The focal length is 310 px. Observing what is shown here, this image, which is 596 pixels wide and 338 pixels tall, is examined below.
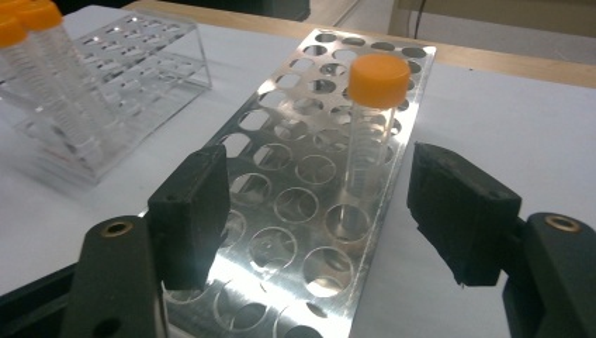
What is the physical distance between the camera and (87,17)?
0.48 meters

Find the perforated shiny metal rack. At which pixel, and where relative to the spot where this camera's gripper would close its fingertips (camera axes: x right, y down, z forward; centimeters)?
(295,211), offset (-0.9, 1.0, 2.2)

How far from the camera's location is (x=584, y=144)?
0.870 feet

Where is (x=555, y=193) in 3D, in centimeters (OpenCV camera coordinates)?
(19.7, 1.8, 23.0)

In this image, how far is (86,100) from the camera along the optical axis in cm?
22.0

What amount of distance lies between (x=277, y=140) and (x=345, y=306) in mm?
91

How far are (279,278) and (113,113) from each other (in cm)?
20.9

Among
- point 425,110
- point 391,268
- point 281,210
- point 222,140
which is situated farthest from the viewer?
point 425,110

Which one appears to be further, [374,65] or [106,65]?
[106,65]

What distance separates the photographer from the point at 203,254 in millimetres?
80

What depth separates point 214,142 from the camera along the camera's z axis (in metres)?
0.17

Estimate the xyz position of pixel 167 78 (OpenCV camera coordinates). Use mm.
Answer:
(-124, -88, 291)

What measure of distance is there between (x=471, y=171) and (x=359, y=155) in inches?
1.93

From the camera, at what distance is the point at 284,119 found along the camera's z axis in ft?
0.59

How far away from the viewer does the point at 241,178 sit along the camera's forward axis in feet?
0.49

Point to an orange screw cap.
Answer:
[378, 80]

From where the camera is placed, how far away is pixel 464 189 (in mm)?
78

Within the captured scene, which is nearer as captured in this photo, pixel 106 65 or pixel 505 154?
pixel 106 65

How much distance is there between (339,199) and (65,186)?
23.3 cm
